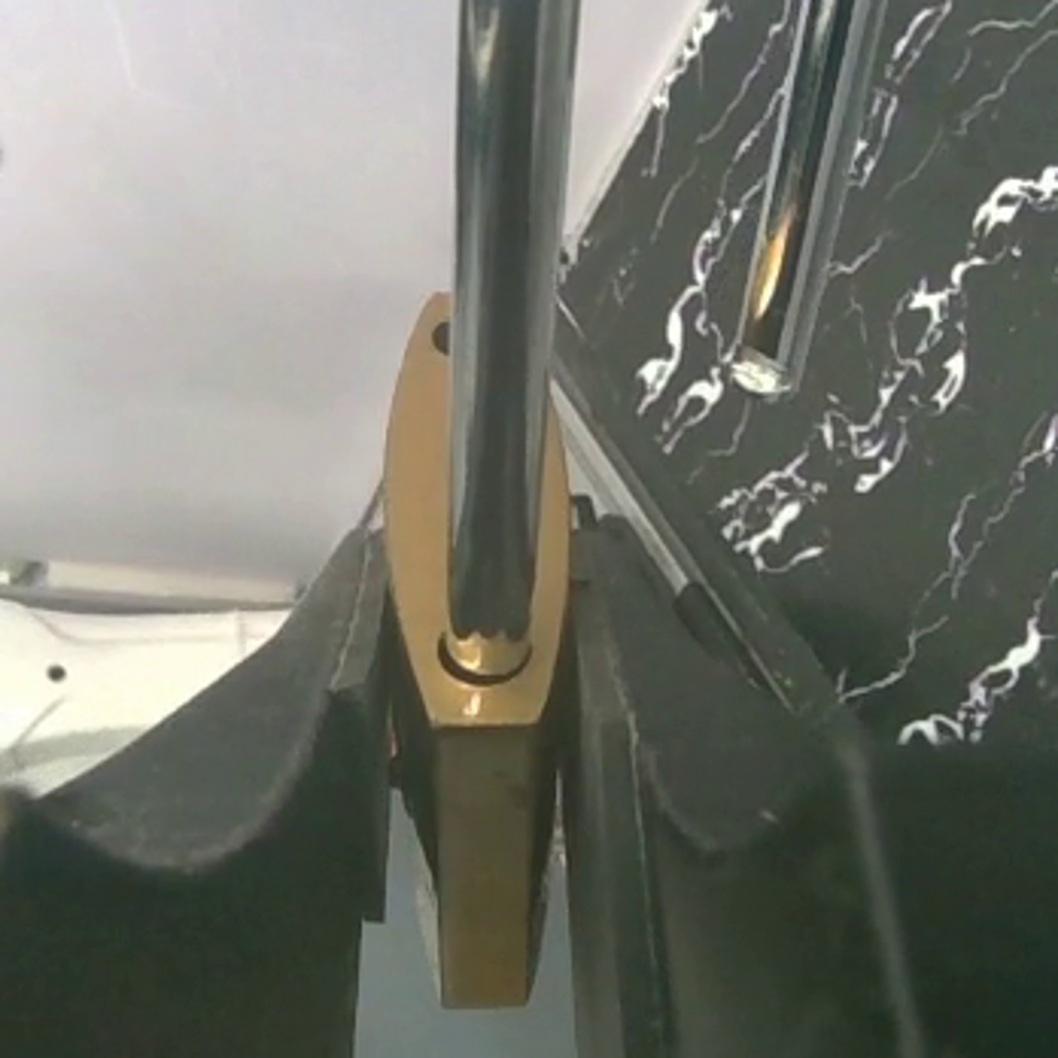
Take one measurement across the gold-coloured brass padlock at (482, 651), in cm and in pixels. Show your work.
True size: about 1.3 cm
Edge pixels: (406, 649), (561, 655)
Size in the image = sqrt((561 - 406)^2 + (655 - 649)^2) = 155 px
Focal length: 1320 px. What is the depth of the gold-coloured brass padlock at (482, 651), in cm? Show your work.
Depth = focal length * true size / size in the image = 1320 * 1.3 / 155 = 11.1 cm
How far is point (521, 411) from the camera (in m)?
0.100
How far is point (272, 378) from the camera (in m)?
0.865
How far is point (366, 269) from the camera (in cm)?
84.0
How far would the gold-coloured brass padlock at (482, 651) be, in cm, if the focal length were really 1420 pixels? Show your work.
Depth = focal length * true size / size in the image = 1420 * 1.3 / 155 = 11.9 cm
